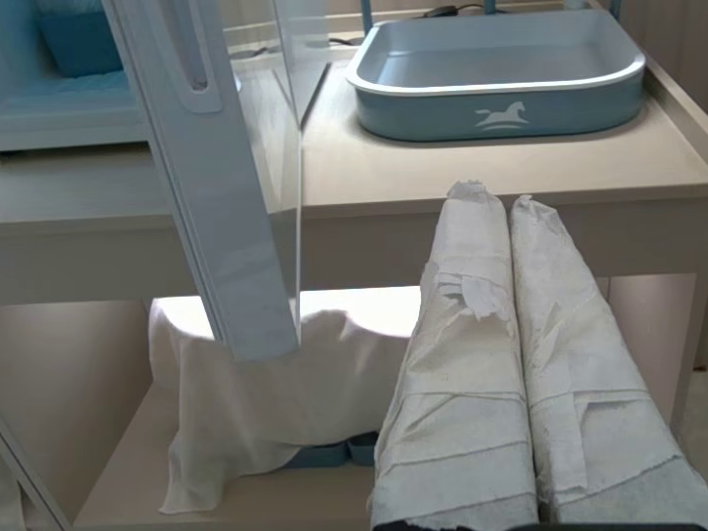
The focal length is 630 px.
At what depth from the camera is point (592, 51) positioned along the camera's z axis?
87.8 centimetres

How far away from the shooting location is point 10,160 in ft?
2.593

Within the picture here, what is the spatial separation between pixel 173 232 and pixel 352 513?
0.482 meters

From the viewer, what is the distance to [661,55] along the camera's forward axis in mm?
1113

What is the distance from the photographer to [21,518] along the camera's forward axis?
98.3 cm

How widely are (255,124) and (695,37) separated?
3.483 ft

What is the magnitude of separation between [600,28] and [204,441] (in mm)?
816

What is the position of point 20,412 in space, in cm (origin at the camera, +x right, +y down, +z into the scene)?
(-41.8, 18.7, 88.0)

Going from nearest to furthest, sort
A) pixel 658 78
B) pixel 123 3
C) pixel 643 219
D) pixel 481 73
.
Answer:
pixel 123 3 < pixel 643 219 < pixel 658 78 < pixel 481 73

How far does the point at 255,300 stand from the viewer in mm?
374

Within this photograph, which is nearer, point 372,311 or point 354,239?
point 354,239

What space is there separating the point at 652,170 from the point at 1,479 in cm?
97.3

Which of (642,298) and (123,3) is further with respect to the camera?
(642,298)

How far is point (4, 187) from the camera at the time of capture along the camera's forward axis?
0.726m

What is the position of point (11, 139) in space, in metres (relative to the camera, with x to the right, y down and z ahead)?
(-0.378, -0.142, 0.773)

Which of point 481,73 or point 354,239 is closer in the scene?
point 354,239

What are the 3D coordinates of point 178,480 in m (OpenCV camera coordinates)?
(-0.251, 0.313, 0.976)

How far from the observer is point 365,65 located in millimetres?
813

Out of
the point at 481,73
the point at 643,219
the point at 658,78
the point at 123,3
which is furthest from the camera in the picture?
the point at 481,73

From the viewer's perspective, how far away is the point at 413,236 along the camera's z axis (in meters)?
0.612

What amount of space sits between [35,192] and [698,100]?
111.7 cm

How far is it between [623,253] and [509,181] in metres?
0.133

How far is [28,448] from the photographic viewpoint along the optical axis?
89.6 cm
